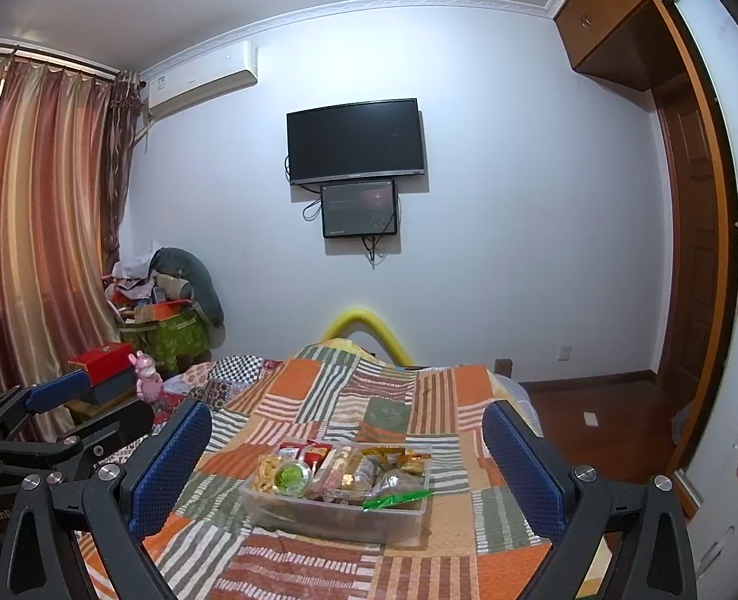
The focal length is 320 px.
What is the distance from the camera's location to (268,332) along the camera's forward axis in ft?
6.260

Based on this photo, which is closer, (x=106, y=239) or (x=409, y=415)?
(x=409, y=415)

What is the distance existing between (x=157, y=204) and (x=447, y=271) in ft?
6.416

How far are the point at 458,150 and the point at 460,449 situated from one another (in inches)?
59.02

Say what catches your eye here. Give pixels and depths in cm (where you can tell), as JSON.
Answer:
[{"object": "green wrapper", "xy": [394, 499], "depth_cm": 33.5}, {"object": "round green-lidded cup", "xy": [292, 478], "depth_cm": 37.7}, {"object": "bedspread", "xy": [407, 586], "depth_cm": 25.7}, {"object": "clear plastic bin", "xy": [276, 507]}]

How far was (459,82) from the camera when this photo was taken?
149.1cm

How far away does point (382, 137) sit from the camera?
1.551m

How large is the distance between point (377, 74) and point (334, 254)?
1102 millimetres

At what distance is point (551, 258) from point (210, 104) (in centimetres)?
231.6

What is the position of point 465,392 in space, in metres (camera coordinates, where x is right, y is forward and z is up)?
(0.262, 0.818, -0.245)

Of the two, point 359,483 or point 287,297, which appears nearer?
point 359,483

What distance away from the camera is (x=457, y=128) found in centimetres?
155.4

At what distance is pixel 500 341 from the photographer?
5.783ft

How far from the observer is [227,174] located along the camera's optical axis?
5.741 feet

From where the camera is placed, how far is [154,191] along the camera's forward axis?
1825 millimetres

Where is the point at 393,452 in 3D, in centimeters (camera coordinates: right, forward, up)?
(3.8, 42.4, -21.5)

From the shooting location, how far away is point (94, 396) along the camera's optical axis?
2.781ft

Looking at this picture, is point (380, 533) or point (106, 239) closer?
point (380, 533)
